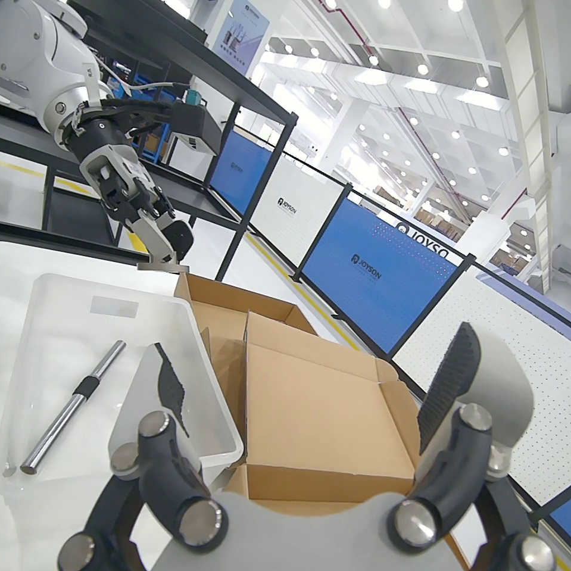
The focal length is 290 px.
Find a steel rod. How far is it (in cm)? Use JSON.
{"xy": [69, 411], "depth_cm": 31.4}
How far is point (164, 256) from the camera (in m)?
0.311
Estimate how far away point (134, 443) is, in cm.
7.6
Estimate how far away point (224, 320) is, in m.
0.628
